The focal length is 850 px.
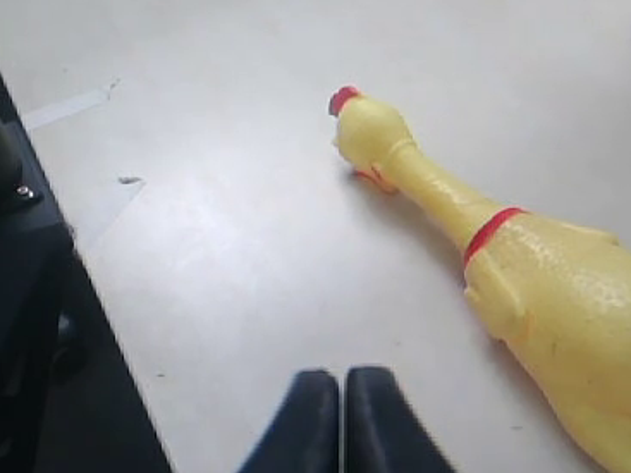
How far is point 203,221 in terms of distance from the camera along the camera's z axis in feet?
1.812

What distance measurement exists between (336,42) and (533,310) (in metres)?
0.325

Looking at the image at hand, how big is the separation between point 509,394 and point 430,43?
0.309m

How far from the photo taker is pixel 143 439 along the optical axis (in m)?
0.498

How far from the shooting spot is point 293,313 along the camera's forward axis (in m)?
0.497

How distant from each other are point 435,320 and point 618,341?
12.0 centimetres

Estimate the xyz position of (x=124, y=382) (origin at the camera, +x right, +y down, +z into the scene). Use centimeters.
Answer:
(-11.4, 8.7, 51.5)

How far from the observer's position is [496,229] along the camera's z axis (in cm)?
45.8

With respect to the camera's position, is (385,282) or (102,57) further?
(102,57)

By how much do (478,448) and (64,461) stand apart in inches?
10.83

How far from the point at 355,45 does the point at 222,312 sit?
0.263 m

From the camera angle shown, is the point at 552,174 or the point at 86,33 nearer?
the point at 552,174

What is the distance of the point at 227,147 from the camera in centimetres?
59.6

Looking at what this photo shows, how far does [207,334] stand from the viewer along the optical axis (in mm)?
494

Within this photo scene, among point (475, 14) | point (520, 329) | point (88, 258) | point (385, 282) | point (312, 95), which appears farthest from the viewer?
point (475, 14)

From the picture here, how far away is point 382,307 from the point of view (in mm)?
494

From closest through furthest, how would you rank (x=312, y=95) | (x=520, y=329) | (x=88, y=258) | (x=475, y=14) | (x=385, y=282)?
(x=520, y=329)
(x=385, y=282)
(x=88, y=258)
(x=312, y=95)
(x=475, y=14)

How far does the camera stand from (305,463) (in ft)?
0.296

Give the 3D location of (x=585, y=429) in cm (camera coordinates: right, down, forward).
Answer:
(12.9, 9.2, 40.7)

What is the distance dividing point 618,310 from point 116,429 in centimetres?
31.6

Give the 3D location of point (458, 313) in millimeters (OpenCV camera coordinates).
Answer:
(82, 44, 486)

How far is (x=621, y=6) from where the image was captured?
2.167ft

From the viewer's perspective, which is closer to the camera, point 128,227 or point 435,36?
point 128,227
